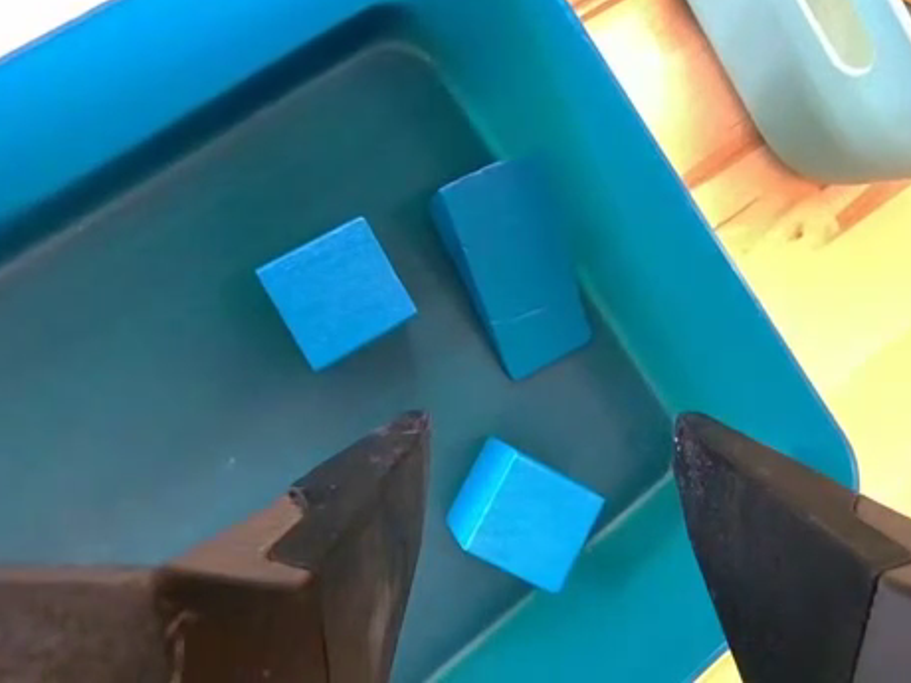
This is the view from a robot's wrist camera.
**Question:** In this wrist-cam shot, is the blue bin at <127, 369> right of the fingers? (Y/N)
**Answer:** N.

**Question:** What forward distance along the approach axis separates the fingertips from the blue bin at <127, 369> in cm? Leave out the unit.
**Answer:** 6.6

